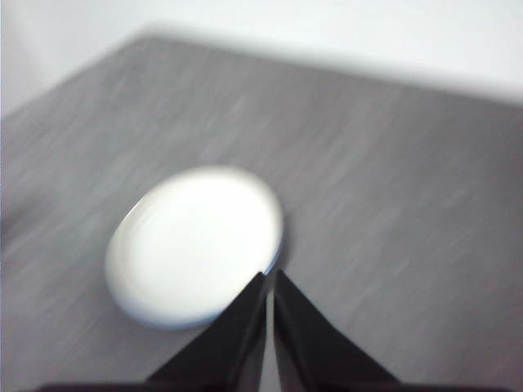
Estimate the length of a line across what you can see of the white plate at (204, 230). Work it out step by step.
Actual size ~ 25.2 cm
Opposite edges: (121, 306), (264, 183)
Size in the image = sqrt((264 - 121)**2 + (306 - 183)**2) = 189 px
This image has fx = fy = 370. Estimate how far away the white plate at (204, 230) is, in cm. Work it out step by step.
Depth = focal length * actual size / size in the image = 370 * 25.2 / 189 = 49.3 cm
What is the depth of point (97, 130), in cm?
68.5
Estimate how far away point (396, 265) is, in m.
0.432
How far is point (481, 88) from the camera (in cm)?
65.7
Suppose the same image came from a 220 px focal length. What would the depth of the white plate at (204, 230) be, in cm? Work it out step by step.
Depth = focal length * actual size / size in the image = 220 * 25.2 / 189 = 29.3 cm
